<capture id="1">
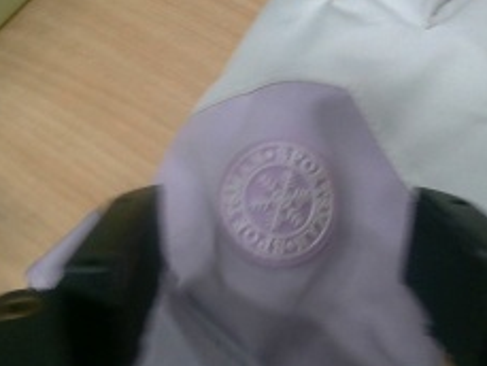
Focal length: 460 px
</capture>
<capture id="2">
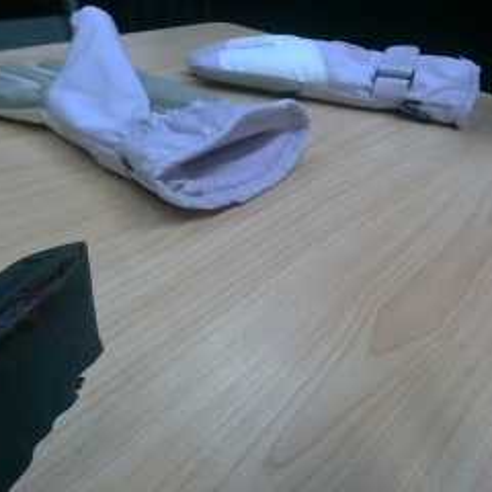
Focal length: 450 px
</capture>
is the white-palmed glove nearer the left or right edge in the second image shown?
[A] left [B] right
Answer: B
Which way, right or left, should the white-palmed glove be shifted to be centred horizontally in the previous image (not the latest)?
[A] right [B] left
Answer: B
